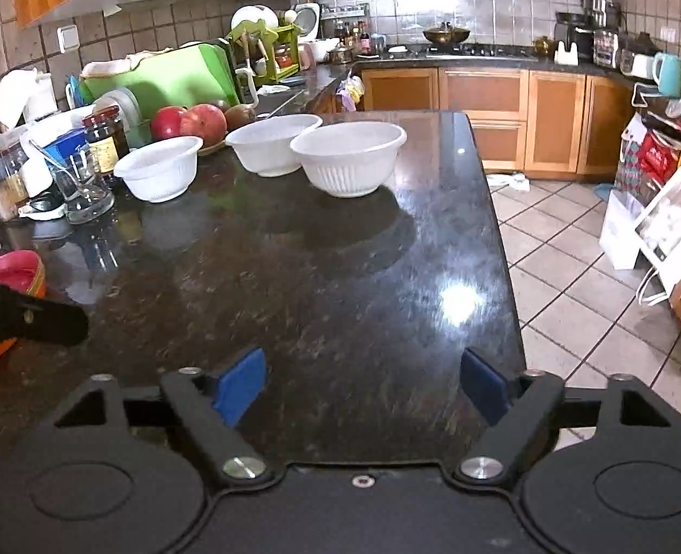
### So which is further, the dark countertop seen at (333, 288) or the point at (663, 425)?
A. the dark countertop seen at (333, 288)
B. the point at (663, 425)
A

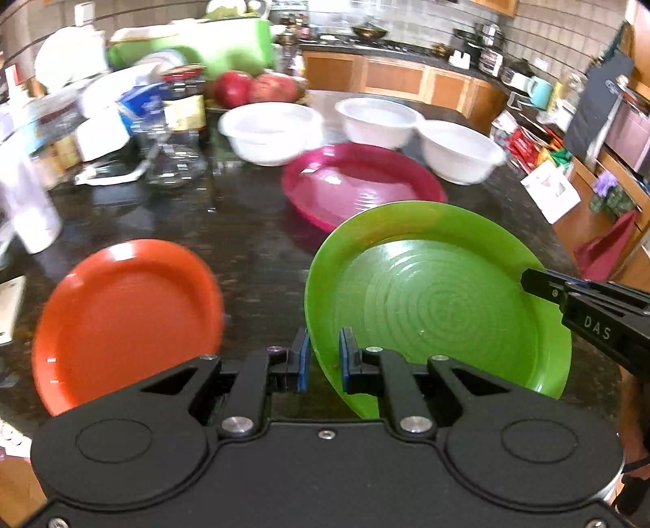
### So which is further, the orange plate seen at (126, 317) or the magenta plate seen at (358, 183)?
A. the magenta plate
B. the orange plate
A

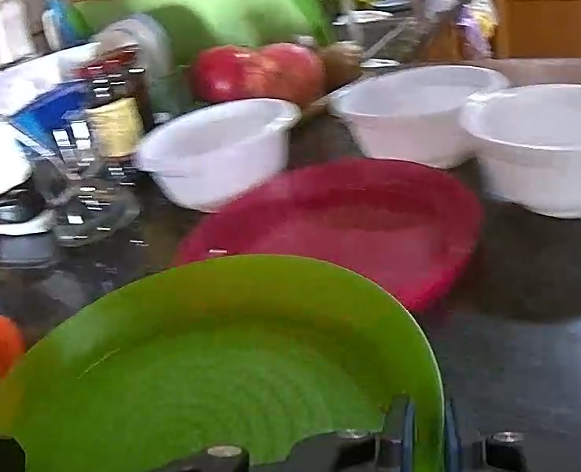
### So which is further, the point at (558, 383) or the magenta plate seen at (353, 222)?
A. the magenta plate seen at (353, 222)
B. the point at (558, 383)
A

